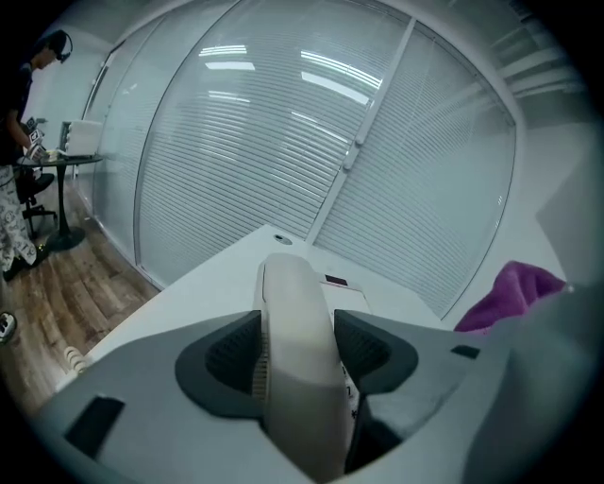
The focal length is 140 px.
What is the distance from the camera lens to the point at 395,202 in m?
0.517

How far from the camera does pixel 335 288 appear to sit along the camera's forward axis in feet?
0.618

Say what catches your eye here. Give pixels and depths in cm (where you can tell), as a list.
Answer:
- cloth (514, 294)
- handset (297, 360): 6.7 cm

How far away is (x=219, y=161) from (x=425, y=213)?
918 mm

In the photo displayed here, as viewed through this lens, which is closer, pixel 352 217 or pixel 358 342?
pixel 358 342

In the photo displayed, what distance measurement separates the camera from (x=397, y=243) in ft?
1.854

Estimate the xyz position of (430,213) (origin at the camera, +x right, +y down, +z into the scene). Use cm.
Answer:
(57.7, -12.8, 51.2)

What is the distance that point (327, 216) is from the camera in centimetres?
55.7

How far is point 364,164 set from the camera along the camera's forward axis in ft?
1.593

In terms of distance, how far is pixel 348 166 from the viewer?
1.564 feet

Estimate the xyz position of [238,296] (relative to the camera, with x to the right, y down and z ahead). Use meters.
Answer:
(-0.089, 0.076, 0.180)

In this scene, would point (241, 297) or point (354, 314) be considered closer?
point (354, 314)

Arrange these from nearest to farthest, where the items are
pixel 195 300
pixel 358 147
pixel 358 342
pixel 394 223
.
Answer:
pixel 358 342 → pixel 195 300 → pixel 358 147 → pixel 394 223

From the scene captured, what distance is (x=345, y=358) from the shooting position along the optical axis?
74 mm

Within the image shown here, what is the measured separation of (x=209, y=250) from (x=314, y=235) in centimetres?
50.9

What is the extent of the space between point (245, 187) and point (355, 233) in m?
0.485

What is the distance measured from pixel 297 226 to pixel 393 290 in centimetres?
45.8

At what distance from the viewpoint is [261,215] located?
56.3cm
